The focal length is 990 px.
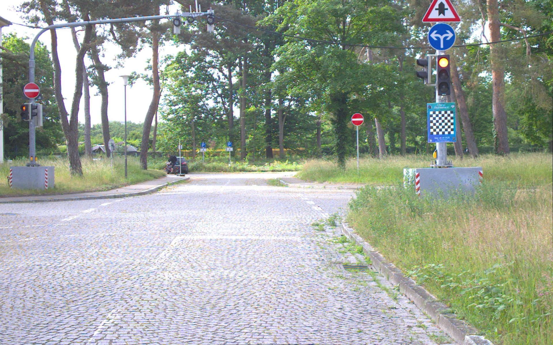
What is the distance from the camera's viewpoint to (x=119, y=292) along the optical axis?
10.6 m

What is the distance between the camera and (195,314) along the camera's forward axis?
9278 mm

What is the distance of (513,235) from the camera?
9.86 m

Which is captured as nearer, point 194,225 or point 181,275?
point 181,275

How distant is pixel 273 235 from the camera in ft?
59.9

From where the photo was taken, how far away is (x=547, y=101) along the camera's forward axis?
1959 inches

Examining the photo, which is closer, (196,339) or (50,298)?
(196,339)

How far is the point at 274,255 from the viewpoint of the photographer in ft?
48.5

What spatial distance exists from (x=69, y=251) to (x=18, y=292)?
4.76 meters

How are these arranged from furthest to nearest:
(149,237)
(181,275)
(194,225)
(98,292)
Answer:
(194,225) → (149,237) → (181,275) → (98,292)

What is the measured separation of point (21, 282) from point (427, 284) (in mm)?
4871

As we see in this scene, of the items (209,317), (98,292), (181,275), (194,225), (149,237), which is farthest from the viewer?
(194,225)

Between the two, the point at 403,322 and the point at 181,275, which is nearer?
the point at 403,322

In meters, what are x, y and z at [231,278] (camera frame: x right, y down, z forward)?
(-0.52, 1.32, 11.91)

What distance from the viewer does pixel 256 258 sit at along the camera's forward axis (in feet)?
46.8

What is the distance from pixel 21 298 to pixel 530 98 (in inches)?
1374

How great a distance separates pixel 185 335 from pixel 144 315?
0.93 m

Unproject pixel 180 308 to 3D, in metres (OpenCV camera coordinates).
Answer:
(-0.92, 1.35, 9.64)

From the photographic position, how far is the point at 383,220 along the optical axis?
17.8 metres

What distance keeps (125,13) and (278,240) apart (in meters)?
24.8

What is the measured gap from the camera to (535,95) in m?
50.5

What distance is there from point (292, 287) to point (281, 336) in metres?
3.01

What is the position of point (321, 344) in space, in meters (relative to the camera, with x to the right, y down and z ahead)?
(0.38, 1.42, 8.02)
